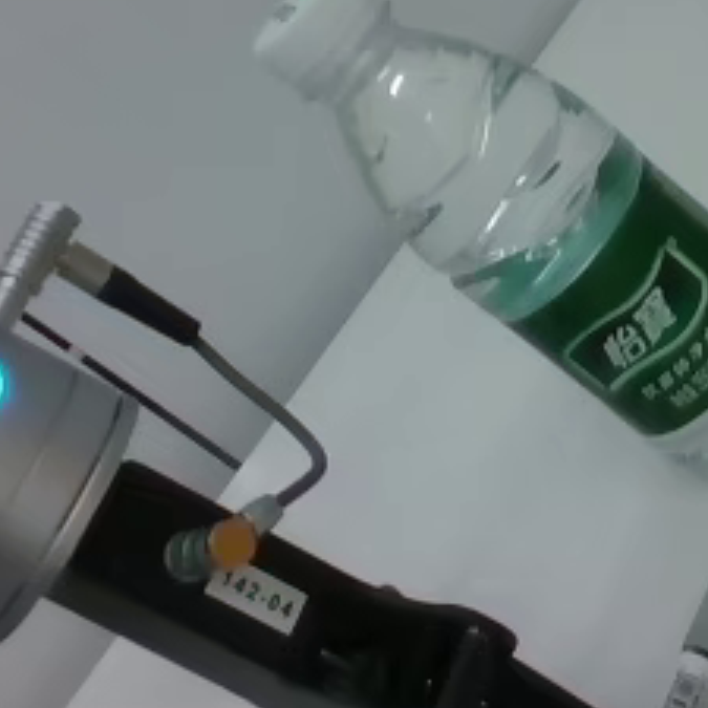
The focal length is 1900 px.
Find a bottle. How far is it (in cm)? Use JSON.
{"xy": [508, 184], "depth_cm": 48.3}
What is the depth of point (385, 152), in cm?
48.5
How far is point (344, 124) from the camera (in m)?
0.491
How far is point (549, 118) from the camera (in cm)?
48.9
